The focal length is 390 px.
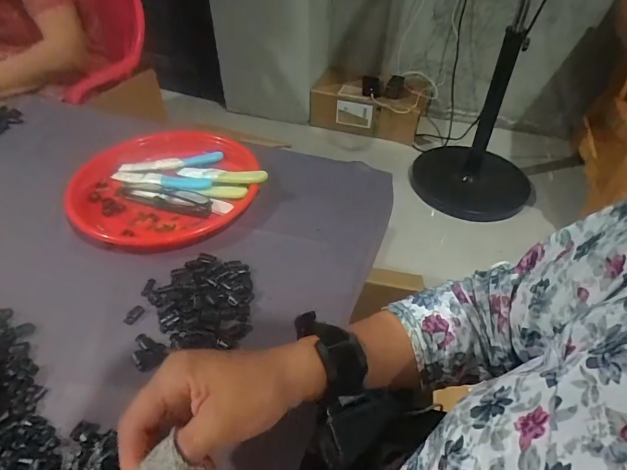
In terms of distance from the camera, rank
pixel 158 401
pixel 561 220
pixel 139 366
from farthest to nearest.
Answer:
pixel 561 220 > pixel 139 366 > pixel 158 401

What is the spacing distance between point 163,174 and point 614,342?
0.564 metres

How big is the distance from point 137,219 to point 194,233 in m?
0.084

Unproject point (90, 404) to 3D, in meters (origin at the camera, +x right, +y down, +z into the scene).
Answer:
(-0.201, 0.152, 0.348)

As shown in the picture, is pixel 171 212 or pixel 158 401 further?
pixel 171 212

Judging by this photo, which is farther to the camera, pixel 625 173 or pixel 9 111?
pixel 625 173

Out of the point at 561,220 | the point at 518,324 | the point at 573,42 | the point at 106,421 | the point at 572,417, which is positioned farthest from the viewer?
the point at 573,42

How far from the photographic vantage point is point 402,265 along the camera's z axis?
1.481 meters

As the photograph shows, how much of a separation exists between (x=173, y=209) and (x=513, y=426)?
466 mm

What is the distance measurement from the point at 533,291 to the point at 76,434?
38.3 cm

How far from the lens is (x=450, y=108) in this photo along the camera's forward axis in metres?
2.086

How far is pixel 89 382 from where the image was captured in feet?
1.196

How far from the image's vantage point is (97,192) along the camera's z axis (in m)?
0.564

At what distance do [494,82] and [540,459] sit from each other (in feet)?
4.486

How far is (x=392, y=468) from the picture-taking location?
386 millimetres

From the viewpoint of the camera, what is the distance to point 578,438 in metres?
0.173

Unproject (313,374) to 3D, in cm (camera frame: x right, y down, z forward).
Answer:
(0.0, 9.9, 27.4)

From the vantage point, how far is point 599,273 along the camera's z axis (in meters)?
0.229

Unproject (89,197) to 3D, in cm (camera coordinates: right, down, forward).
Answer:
(-32.0, -5.4, 55.1)

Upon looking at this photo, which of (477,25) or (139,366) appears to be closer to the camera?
(139,366)

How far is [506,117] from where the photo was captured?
1.860 m

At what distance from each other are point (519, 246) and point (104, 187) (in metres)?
1.395

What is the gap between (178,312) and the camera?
410mm
